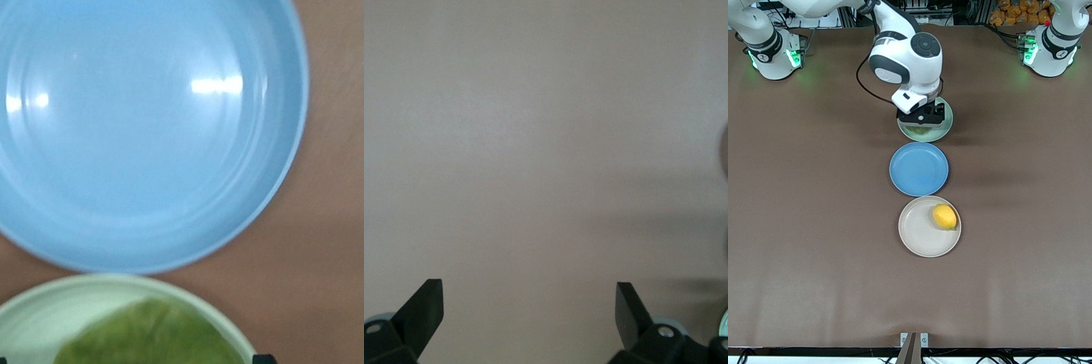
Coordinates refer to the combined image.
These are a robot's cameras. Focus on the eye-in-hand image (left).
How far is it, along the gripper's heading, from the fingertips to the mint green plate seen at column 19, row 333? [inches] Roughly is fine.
3 inches
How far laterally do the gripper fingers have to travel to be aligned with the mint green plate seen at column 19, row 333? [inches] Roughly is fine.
3 inches to the left
